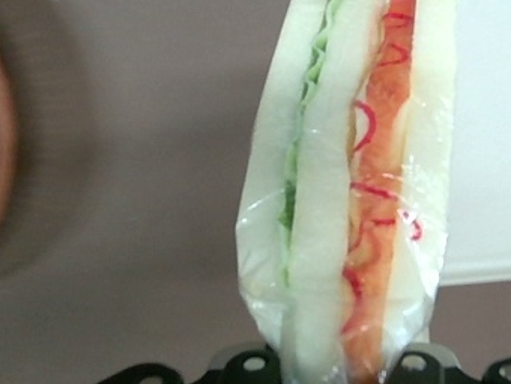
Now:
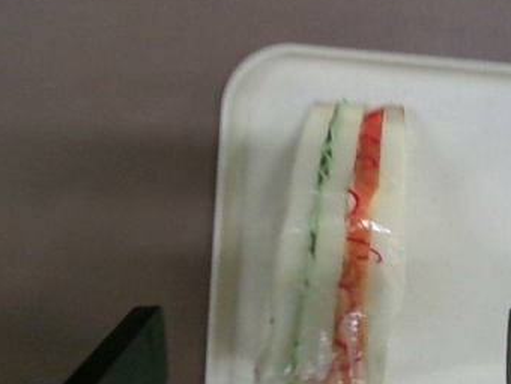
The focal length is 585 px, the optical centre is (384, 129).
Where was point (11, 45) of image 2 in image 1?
out of view
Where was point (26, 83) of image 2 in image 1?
[215, 8]
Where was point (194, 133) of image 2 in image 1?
hidden
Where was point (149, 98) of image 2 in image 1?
hidden
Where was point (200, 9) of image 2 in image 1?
out of view
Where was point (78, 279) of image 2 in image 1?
hidden
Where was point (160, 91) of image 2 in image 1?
out of view
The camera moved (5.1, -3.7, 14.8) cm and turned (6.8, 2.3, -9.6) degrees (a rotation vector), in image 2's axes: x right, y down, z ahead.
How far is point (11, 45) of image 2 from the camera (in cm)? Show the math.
Match in image 1: out of view, so can't triangulate
Estimated depth ≈ 29.5 cm
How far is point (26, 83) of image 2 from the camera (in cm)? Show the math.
Match in image 1: (215, 8)
Lens distortion: small
With the camera's turn undone = (215, 8) rotated by (-6.8, -2.3, 9.6) degrees = (210, 50)
Parallax in x = 210 − 26 = 184 px
Pixels from centre = 210 − 384 = -174 px
Depth = (focal length × move right − pixels from centre × move ahead) / parallax = (585 × 5.1 − (-174) × 14.8) / 184 = (2983.5 − (-2575.2)) / 184 = 5558.7 / 184 = 30.2 cm
